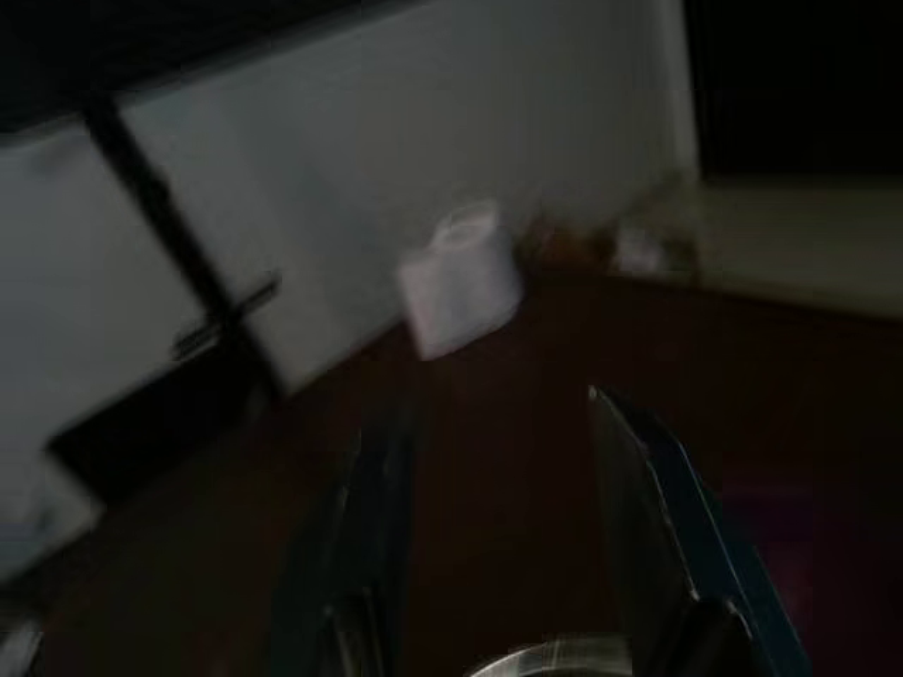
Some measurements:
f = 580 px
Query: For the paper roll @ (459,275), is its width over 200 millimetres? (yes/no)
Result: No
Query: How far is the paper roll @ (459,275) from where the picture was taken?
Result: It's about 543 millimetres away.
